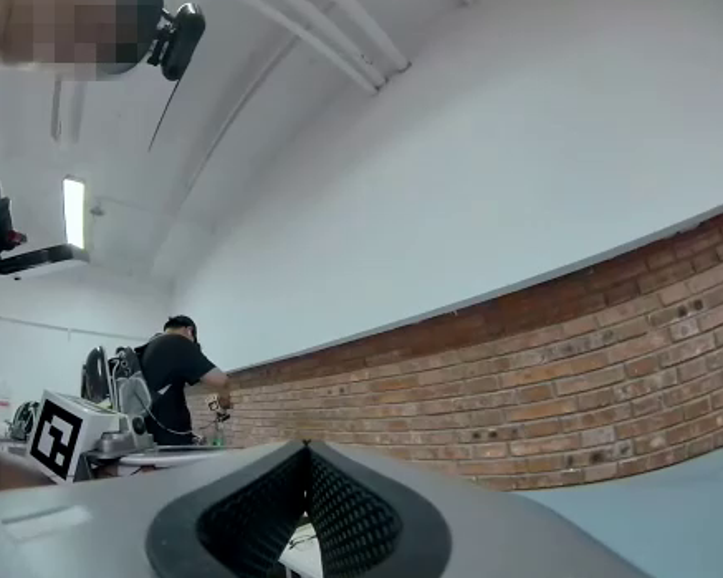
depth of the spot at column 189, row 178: 193.5 centimeters
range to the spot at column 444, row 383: 89.2 centimeters
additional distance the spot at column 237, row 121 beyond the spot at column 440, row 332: 63.8 centimeters
